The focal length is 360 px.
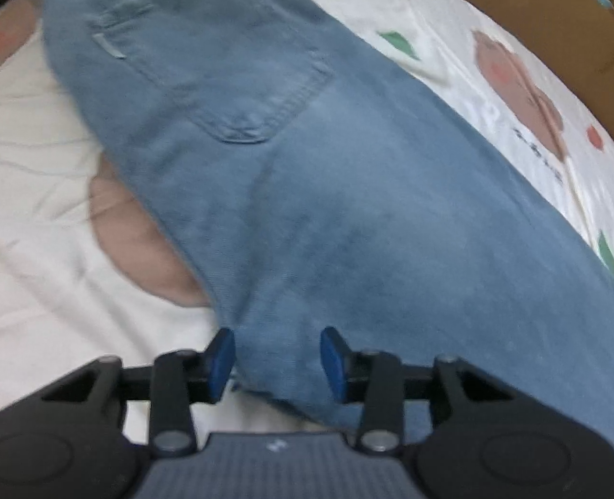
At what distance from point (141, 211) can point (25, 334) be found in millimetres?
90

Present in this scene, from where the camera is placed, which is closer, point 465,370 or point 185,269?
point 465,370

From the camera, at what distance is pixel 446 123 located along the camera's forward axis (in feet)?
0.847

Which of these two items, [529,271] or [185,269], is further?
[529,271]

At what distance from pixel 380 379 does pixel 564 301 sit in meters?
0.250

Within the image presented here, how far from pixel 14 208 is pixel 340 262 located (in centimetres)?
18.7

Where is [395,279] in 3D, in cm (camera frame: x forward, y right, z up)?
(18.5, 4.7, -1.6)

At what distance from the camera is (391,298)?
0.601 ft

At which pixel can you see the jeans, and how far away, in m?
[328,203], 0.185 m

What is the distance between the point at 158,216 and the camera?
168 millimetres

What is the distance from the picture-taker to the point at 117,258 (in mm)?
159

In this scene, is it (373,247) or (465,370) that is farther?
(373,247)

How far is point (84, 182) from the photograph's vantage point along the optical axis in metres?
0.169

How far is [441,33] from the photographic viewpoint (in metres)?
0.373

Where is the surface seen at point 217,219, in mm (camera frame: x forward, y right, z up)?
(172, -44, 15)

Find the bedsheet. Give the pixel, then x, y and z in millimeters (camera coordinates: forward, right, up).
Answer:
(16, 251), at (143, -153, 0)

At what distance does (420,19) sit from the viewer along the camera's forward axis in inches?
14.52

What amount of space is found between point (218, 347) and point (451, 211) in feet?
0.572

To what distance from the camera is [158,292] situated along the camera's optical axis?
16.1cm
